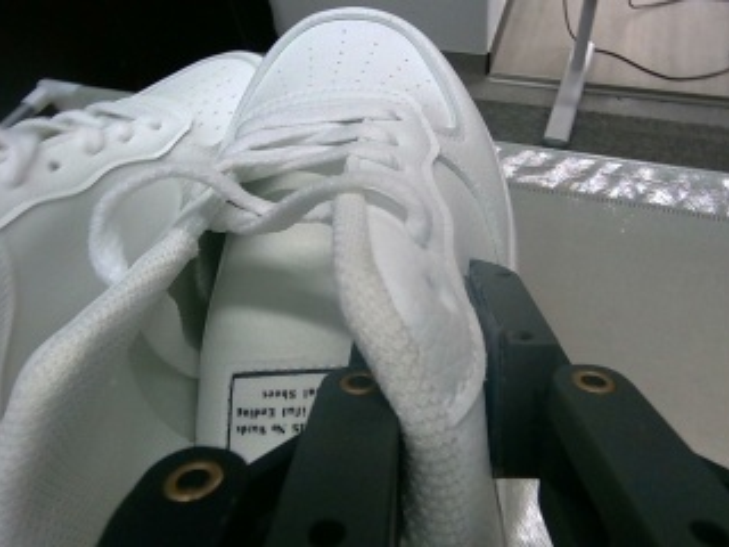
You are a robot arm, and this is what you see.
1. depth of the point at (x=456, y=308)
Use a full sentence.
Measured from the camera, the point at (x=456, y=308) is 8.4 cm away.
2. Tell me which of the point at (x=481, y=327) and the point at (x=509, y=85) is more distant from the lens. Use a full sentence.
Looking at the point at (x=481, y=327) and the point at (x=509, y=85), the one further back is the point at (x=509, y=85).
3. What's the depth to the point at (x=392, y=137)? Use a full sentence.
The point at (x=392, y=137) sits 11.1 cm from the camera.
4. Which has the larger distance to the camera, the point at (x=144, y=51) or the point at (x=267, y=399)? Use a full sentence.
As for the point at (x=144, y=51) and the point at (x=267, y=399), the farther away is the point at (x=144, y=51).
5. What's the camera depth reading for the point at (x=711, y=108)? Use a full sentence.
The z-distance from the camera to the point at (x=711, y=108) is 138.2 cm.
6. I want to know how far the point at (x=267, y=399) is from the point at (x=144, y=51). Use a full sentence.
The distance from the point at (x=267, y=399) to the point at (x=144, y=51) is 140.2 cm.
